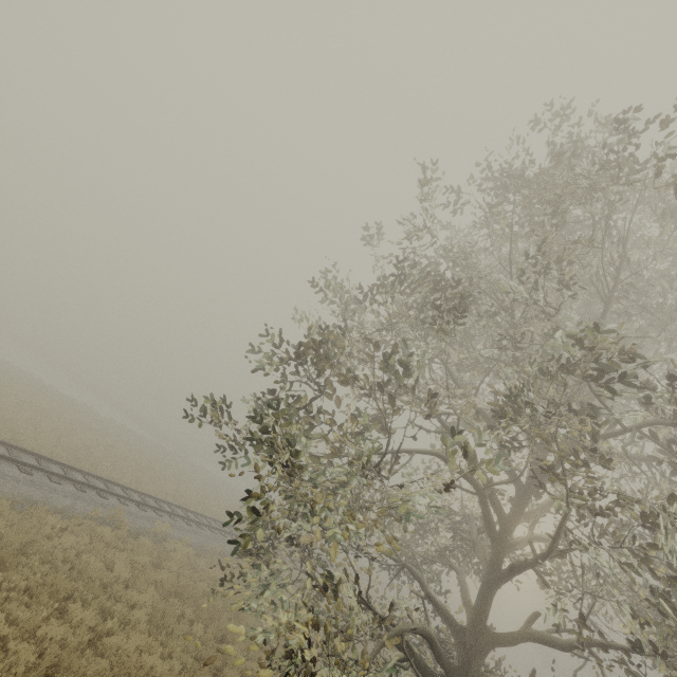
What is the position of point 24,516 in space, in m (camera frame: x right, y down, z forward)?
(-9.29, 5.28, 10.02)

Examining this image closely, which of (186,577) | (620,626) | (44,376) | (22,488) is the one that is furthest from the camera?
(44,376)

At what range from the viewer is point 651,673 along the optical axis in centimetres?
3391

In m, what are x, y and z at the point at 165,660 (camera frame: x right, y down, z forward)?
(-4.09, 7.62, 8.01)

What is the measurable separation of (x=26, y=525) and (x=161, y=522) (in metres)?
6.27

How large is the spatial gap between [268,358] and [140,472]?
80.1ft

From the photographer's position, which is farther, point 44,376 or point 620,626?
point 44,376

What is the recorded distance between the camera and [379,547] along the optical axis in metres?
4.42

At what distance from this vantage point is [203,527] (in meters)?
19.5

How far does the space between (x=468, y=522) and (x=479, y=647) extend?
4034 mm

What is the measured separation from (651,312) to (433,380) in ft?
17.5

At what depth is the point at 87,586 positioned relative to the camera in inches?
343

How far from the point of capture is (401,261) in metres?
7.41

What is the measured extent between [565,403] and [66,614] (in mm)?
12743

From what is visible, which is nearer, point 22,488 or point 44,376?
point 22,488

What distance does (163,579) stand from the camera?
1152 cm

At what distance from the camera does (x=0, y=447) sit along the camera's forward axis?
500 inches

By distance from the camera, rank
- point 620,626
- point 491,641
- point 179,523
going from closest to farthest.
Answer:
point 620,626, point 491,641, point 179,523

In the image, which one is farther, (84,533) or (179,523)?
(179,523)

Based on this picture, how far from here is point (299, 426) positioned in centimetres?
691
